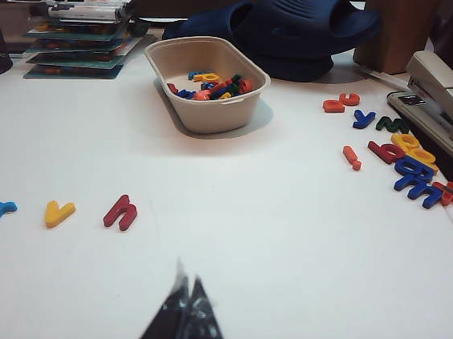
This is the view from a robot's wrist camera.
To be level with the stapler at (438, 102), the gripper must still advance 0.283 meters.
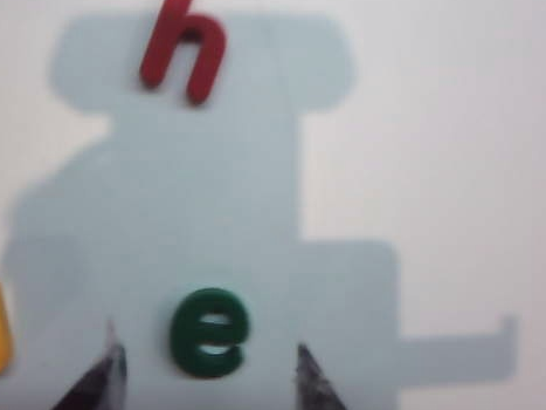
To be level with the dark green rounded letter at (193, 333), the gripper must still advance 0.037 meters.
